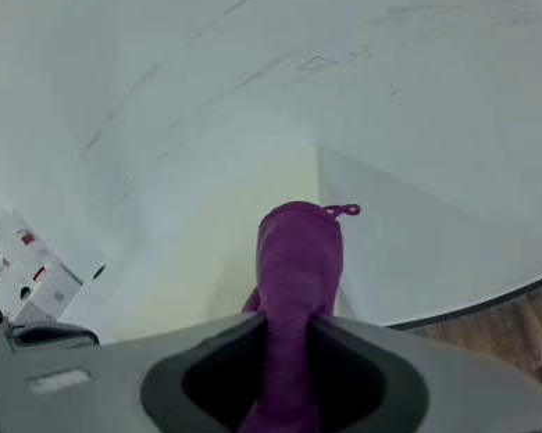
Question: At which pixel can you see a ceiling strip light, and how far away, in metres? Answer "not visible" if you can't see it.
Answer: not visible

